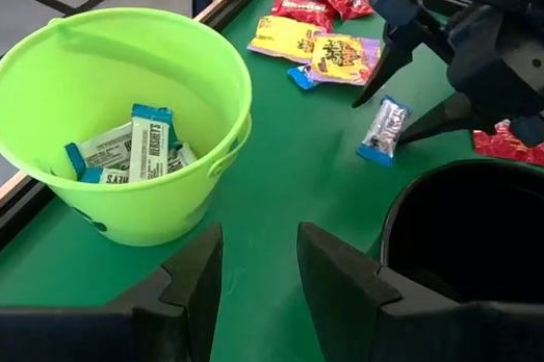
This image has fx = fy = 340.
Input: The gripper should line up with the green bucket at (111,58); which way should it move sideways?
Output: left
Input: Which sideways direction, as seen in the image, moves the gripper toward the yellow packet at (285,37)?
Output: right
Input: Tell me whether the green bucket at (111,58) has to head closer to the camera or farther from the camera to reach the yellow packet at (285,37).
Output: farther
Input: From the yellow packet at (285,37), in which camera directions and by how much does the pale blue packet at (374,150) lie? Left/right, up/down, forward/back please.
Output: right: 7.2 centimeters, then down: 14.0 centimeters, then back: 8.0 centimeters
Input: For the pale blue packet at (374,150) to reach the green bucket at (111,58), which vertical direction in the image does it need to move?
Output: up
